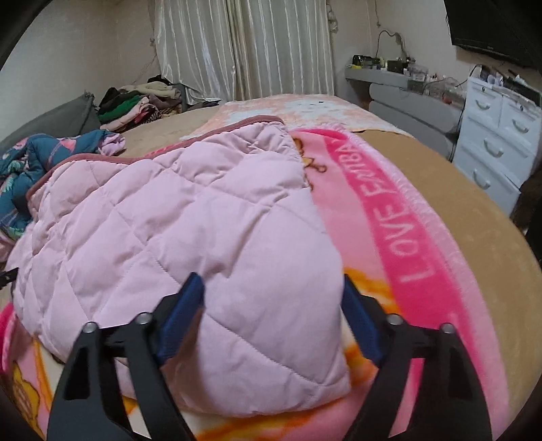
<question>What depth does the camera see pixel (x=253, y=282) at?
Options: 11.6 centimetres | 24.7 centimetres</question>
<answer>11.6 centimetres</answer>
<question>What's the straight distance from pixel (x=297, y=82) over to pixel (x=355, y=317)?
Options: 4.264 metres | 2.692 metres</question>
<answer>2.692 metres</answer>
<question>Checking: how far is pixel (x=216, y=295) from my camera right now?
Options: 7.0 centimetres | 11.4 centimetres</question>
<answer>11.4 centimetres</answer>
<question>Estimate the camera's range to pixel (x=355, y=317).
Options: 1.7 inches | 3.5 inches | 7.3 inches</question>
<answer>3.5 inches</answer>
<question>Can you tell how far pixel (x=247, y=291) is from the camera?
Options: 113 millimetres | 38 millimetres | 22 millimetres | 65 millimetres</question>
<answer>113 millimetres</answer>
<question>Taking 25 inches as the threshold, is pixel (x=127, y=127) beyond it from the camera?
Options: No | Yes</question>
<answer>Yes</answer>
